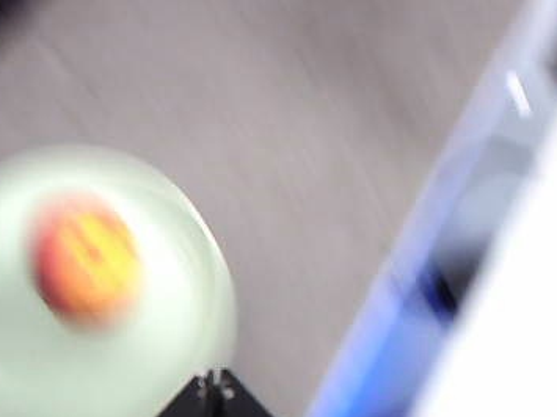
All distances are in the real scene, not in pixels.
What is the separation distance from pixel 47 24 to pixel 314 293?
1.044ft

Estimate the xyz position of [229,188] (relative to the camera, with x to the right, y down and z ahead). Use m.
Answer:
(-0.036, -0.015, 0.532)

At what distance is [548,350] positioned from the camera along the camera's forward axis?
1.582ft

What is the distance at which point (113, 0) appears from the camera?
605 millimetres

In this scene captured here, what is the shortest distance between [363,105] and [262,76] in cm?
8.3

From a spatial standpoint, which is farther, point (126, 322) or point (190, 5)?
point (190, 5)

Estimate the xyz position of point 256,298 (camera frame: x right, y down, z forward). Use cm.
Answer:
(-1.5, 6.3, 49.3)

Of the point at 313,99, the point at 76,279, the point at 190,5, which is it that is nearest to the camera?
the point at 76,279

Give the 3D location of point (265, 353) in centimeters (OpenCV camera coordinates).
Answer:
(-0.8, 9.8, 47.6)

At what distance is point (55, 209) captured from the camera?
501 mm

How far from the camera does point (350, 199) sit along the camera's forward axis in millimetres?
532

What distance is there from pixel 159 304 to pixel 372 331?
14.7 cm

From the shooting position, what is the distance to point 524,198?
1.782 feet

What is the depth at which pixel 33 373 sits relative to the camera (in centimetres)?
45.8

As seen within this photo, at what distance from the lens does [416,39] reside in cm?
60.1

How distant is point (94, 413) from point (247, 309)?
0.404 ft

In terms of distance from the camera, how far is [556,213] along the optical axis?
1.724 ft

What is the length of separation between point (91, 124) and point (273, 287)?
195 millimetres

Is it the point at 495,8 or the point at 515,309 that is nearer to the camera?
the point at 515,309

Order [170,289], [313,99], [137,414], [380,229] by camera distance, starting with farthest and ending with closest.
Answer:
[313,99] → [380,229] → [170,289] → [137,414]

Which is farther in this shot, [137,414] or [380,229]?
[380,229]

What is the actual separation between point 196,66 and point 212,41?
0.03 meters

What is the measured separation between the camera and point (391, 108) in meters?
0.57
